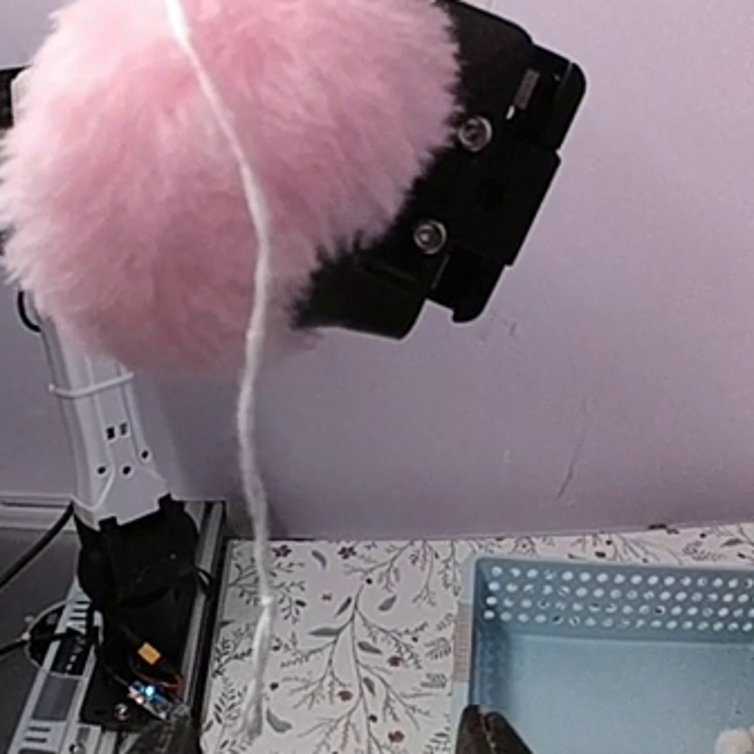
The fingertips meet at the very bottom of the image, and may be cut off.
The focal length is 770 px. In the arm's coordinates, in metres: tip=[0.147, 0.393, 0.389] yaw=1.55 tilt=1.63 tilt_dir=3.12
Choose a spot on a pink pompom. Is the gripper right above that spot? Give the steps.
Pink pompom: pixel (322, 43)
Going straight down, the gripper lands at: (323, 750)
Error right in the picture ≈ 0.000 m
Error up in the picture ≈ 0.006 m
Picture right, in the arm's axes = (cos(yaw), sin(yaw)) = (cos(1.55), sin(1.55)) = (0.021, 1.000)
Picture up, in the arm's axes = (-sin(yaw), cos(yaw)) = (-1.000, 0.021)
Move = error right * picture right + error up * picture up = 0.000 * (0.021, 1.000) + 0.006 * (-1.000, 0.021) = (-0.006, 0.000) m
New position = tip + move = (0.147, 0.393) + (-0.006, 0.000) = (0.141, 0.393) m
Length of the move = sqrt((-0.006)^2 + 0.000^2) = 0.006 m
Lined up (within 0.02 m)? 0.006 < 0.02, so yes
